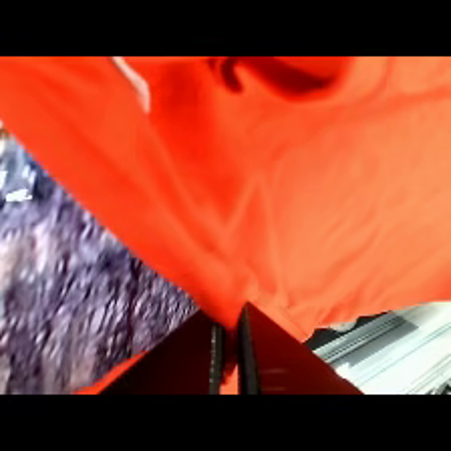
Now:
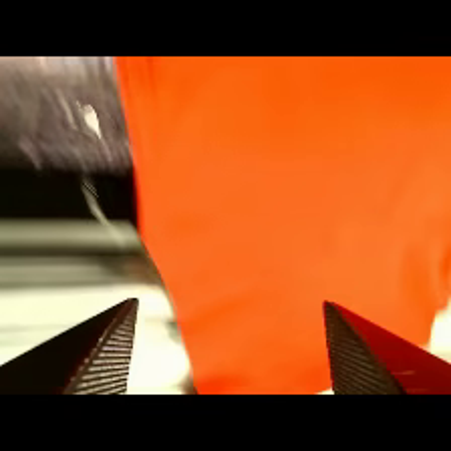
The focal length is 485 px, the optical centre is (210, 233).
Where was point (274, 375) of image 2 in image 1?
out of view
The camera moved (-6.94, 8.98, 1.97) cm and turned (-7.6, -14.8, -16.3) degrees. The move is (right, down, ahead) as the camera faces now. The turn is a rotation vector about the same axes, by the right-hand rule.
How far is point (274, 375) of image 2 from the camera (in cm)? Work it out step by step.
In image 1: out of view, so can't triangulate
Depth ≈ 37.6 cm
